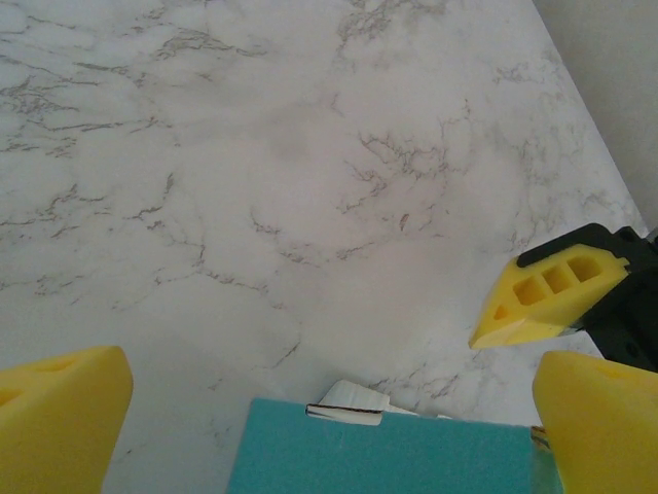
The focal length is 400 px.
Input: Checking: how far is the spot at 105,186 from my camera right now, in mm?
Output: I'd estimate 169 millimetres.
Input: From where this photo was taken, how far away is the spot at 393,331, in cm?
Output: Its depth is about 23.9 centimetres.
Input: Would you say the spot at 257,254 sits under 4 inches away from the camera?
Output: no
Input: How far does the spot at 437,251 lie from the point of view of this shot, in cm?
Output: Its depth is about 28.0 centimetres.
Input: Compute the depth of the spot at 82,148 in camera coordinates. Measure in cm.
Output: Roughly 16.7 centimetres from the viewpoint.
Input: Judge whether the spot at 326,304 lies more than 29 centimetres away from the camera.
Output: no
